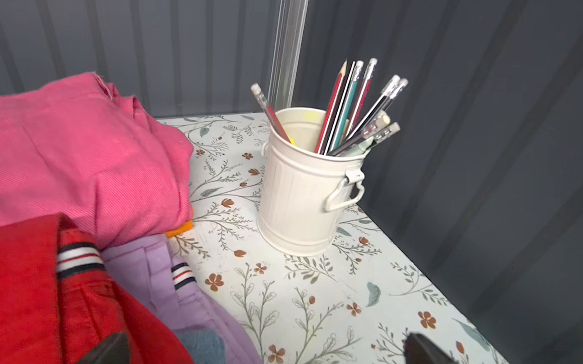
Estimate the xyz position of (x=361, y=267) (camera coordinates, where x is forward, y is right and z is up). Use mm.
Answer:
(302, 73, -85)

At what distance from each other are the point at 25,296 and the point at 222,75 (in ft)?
1.429

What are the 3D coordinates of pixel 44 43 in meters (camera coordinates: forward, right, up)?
(0.359, -0.335, 0.175)

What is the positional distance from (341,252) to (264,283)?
0.098 meters

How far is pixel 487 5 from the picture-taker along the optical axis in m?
0.271

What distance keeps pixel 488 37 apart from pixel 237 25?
34.9 cm

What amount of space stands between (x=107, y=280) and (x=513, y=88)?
0.340 m

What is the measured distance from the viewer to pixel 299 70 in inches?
20.60

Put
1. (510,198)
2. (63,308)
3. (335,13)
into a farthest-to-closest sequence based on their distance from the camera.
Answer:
(335,13) > (510,198) > (63,308)

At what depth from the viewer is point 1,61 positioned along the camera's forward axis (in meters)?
0.348

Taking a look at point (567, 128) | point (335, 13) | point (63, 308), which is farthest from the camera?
point (335, 13)

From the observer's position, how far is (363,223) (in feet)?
1.187

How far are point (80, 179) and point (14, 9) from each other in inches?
11.17

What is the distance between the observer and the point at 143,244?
231mm

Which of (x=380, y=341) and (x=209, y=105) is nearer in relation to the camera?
(x=380, y=341)

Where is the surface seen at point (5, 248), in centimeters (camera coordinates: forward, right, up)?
(13.2, -14.8, -3.2)

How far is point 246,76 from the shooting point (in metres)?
0.513

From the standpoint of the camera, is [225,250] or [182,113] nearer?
[225,250]

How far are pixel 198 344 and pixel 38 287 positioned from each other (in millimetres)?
89

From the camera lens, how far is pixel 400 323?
0.842 ft

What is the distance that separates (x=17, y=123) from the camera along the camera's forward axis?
0.267 m

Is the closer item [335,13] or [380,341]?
[380,341]

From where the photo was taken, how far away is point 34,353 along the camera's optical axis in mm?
104
